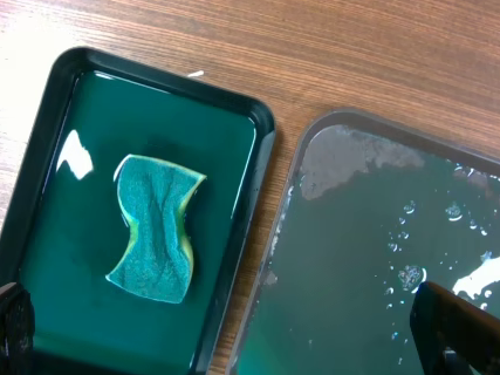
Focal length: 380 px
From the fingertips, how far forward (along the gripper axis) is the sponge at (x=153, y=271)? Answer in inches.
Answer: 6.7 in more.
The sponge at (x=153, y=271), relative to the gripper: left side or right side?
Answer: Going by the photo, left.
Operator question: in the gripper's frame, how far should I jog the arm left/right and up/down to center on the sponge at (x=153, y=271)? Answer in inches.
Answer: Move 2.2 in left and 5.5 in down.
